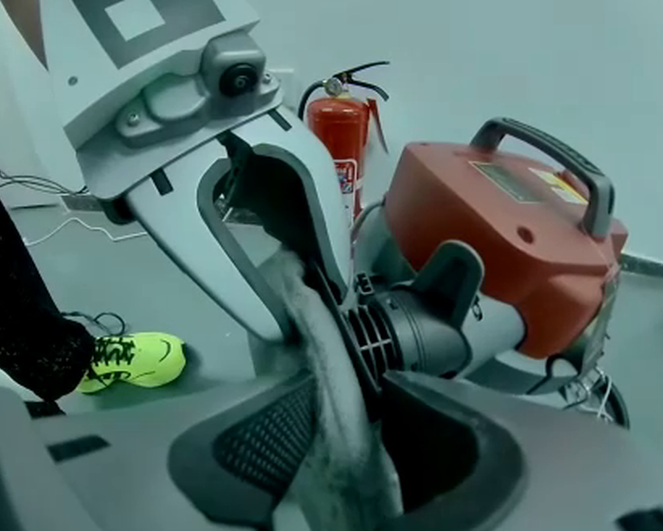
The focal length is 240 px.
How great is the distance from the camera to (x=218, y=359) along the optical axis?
1.584 feet

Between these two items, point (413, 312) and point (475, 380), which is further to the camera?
point (475, 380)

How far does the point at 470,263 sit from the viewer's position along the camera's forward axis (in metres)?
0.097

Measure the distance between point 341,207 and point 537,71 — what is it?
62.6 centimetres

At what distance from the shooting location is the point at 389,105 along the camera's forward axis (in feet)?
1.563

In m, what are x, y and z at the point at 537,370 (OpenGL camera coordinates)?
(0.144, -0.076, -0.132)

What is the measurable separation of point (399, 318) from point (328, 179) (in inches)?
3.35

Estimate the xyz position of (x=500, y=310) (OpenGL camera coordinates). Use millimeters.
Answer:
(99, -28, -124)

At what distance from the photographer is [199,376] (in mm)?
455

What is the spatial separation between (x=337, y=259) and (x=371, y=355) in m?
0.053

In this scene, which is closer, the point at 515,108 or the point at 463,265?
the point at 463,265

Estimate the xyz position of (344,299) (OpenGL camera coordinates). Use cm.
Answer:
(0.7, -1.9, -13.5)

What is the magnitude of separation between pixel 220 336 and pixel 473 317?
1.743 feet

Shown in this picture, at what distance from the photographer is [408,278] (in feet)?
0.562

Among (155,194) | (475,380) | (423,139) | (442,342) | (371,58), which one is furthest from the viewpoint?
(423,139)

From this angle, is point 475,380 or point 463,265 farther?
point 475,380

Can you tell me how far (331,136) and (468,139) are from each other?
340 millimetres

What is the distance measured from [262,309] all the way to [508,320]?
13.9cm

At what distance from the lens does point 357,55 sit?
410 millimetres

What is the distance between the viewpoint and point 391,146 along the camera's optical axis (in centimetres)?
54.1

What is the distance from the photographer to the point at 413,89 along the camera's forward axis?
440mm

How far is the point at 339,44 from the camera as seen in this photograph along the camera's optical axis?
397 millimetres

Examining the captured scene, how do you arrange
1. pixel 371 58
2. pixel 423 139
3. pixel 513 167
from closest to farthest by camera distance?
pixel 513 167 < pixel 371 58 < pixel 423 139
